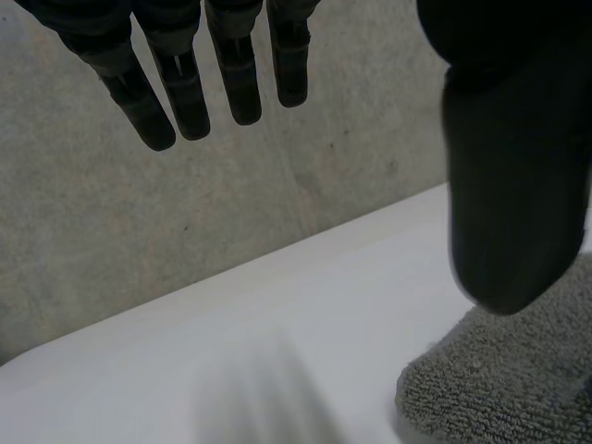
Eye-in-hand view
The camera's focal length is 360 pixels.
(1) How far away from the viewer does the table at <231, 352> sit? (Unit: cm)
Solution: 38.9cm
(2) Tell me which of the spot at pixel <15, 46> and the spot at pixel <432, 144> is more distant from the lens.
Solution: the spot at pixel <432, 144>
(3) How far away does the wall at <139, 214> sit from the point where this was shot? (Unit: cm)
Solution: 62.0cm
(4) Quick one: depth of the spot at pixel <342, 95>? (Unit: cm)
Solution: 68.8cm
